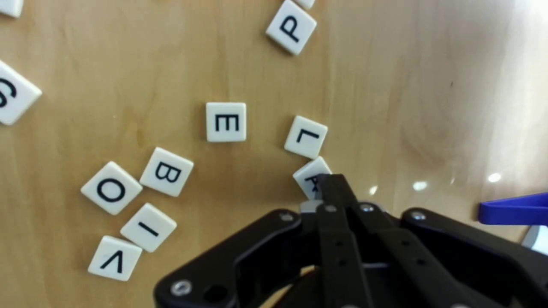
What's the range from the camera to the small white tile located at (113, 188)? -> 0.140 m.
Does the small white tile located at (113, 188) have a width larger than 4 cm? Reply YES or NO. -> NO.
